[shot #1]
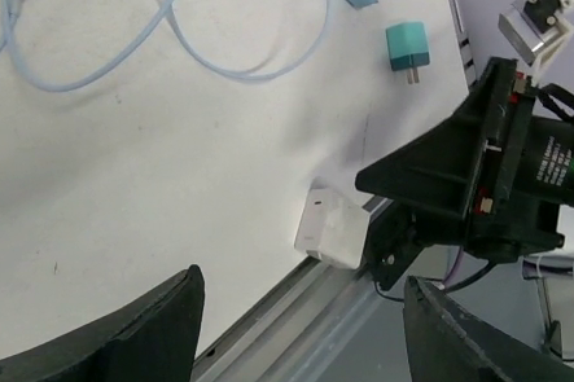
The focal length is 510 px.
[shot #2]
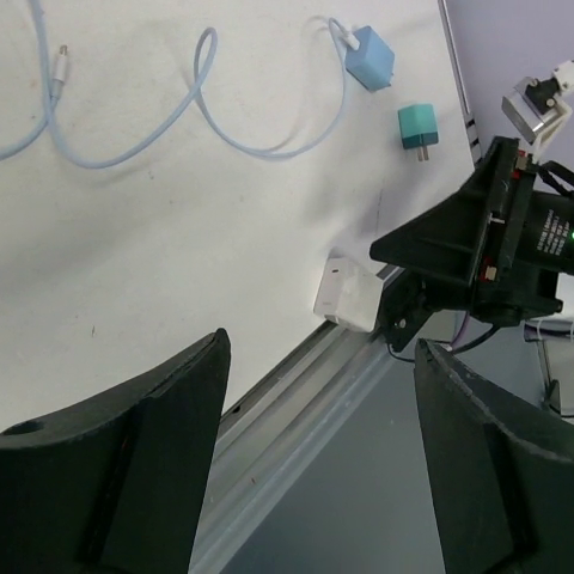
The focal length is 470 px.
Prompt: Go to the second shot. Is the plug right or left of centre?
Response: right

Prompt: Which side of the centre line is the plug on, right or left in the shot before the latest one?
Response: right

